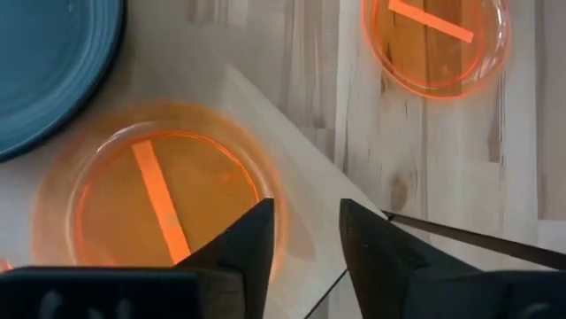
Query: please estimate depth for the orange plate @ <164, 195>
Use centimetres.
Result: I'd say 19.3 centimetres.
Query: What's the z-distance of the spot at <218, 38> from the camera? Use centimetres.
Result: I'd say 25.1 centimetres.
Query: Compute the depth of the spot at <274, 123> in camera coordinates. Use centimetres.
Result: Approximately 20.8 centimetres.
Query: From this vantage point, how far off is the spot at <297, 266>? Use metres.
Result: I'd say 0.204 metres.
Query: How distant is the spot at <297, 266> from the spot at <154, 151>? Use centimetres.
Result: About 12.7 centimetres, straight-line.
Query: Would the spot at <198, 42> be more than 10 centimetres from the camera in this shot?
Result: yep
